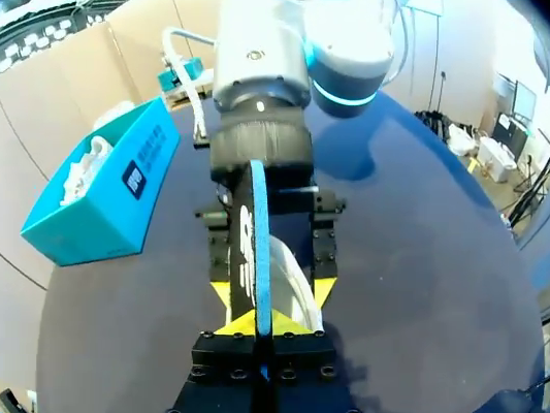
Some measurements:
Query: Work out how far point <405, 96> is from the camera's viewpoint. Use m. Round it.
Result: It's roughly 1.71 metres from the lens.
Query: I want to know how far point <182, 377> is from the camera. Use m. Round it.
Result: Estimated at 0.17 metres.
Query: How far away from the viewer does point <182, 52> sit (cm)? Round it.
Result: The depth is 161 centimetres.
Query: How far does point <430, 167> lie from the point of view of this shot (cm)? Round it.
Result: Close to 33 centimetres.
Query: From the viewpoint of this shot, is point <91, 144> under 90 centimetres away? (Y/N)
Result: Y
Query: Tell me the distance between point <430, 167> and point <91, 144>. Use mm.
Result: About 805 millimetres, straight-line.
